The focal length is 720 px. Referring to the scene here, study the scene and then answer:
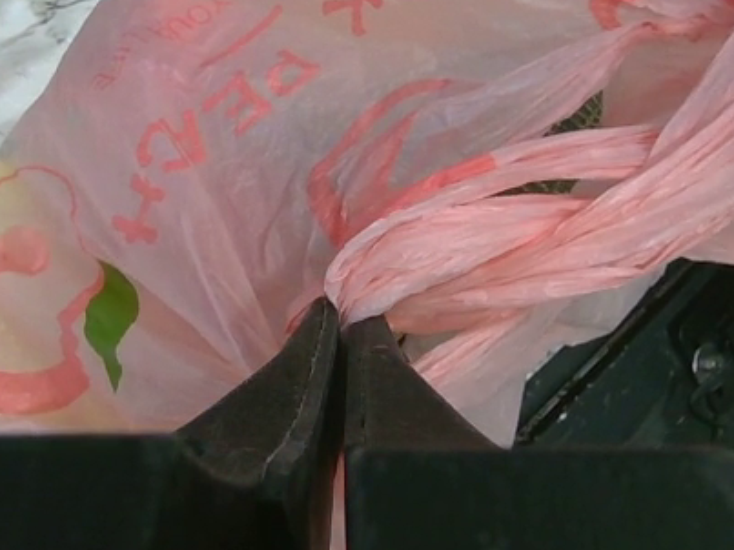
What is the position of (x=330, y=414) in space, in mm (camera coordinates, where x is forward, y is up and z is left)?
(98, -19, 5)

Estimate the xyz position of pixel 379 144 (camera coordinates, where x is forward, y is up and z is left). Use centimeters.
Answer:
(17.8, 3.3, -0.3)

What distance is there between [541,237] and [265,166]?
76 millimetres

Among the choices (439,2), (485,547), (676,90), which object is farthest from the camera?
(439,2)

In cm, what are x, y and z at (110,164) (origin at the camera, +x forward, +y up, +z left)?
(18.7, 2.9, 6.8)

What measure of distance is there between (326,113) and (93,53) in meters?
0.073

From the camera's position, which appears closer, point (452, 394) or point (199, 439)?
point (199, 439)

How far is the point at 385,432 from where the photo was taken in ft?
0.273

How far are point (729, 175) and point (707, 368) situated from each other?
348 mm

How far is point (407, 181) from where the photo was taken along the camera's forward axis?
0.554 ft

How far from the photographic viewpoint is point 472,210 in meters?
0.137

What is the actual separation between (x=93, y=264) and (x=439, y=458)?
168mm

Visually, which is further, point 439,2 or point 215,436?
point 439,2

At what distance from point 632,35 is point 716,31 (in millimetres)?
20

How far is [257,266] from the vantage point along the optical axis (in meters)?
0.168

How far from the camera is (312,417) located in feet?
0.286

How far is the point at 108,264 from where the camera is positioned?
0.182m

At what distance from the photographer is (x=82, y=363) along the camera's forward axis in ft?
0.604

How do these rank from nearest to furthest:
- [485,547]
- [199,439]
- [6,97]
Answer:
[485,547]
[199,439]
[6,97]

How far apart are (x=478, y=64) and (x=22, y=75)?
0.628 feet

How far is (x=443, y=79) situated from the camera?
186mm

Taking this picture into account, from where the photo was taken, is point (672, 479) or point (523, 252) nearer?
point (672, 479)

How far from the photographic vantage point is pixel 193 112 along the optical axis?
18.8cm
